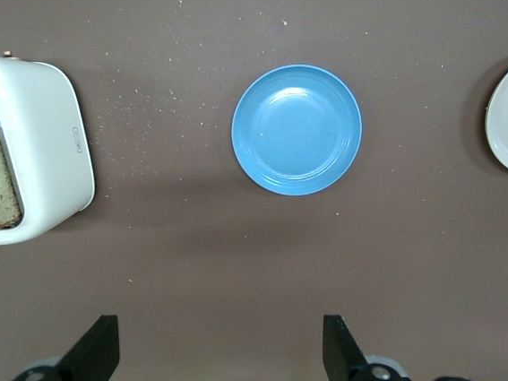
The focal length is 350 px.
Cutting the print down the middle and keeping only the right piece, would you still have most of the toaster? Return JSON.
Answer: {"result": "no"}
Assuming x increases rightward, does the toaster have a smaller x-coordinate than the image's centre pixel? Return JSON.
Answer: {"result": "yes"}
